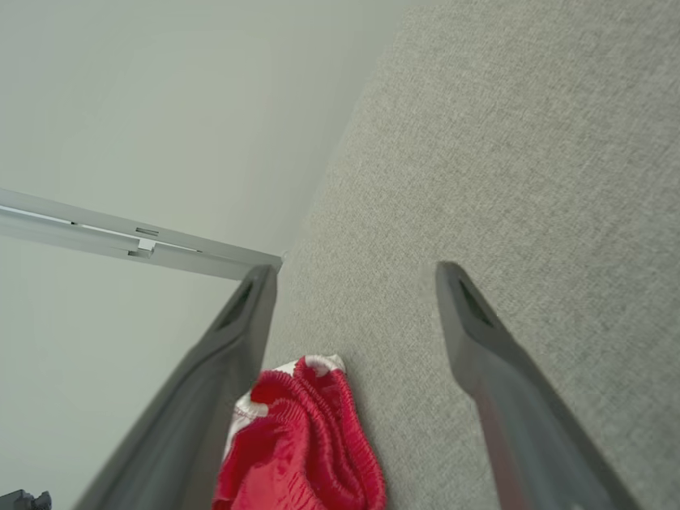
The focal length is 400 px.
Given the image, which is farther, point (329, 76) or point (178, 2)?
point (329, 76)

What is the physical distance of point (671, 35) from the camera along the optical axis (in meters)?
0.13

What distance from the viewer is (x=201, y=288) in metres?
0.77

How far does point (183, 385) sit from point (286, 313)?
280mm

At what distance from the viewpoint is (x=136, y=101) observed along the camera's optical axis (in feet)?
1.91

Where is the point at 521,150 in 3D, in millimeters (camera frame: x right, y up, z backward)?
(79, 45, -171)

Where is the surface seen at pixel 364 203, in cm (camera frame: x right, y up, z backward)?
(1.7, 3.6, -27.8)

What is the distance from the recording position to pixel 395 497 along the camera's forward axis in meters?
0.18

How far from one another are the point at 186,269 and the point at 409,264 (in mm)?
621

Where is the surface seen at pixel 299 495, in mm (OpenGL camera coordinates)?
(-18, -108, -181)

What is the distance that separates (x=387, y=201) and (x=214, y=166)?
49.3 cm

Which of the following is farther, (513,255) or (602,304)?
(513,255)

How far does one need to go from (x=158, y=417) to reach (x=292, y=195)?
2.238 ft

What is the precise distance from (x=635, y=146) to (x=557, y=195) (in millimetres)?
29

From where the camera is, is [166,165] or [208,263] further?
[208,263]

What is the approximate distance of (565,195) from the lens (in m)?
0.15

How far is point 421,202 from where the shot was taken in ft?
0.72

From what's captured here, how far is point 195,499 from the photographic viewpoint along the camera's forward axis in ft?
0.21

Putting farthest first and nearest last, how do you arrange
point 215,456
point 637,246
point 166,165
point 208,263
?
point 208,263 > point 166,165 > point 637,246 > point 215,456

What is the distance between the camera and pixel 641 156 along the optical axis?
0.13 metres

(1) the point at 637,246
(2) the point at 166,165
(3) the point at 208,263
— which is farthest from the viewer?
(3) the point at 208,263

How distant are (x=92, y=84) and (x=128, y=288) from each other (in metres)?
0.35

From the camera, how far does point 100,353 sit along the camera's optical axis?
77.7cm
